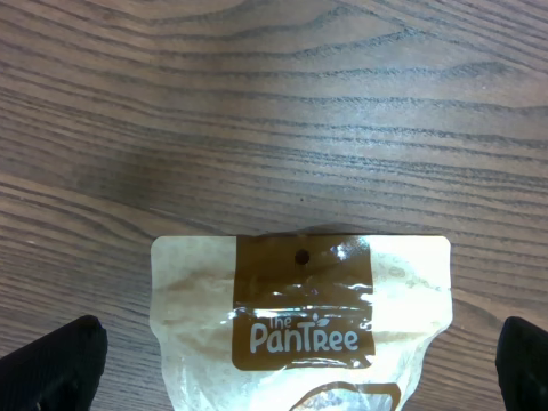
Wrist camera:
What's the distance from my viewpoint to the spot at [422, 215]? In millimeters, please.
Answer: About 192 mm.
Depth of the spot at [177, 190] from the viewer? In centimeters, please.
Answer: The camera is 19.0 cm from the spot at [177, 190].
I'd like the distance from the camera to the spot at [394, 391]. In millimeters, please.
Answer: About 208 mm from the camera.
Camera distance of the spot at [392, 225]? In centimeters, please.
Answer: Its depth is about 19.4 cm.
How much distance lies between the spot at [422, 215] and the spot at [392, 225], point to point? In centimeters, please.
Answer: I'd say 1.7 cm.
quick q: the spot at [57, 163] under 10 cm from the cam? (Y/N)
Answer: N
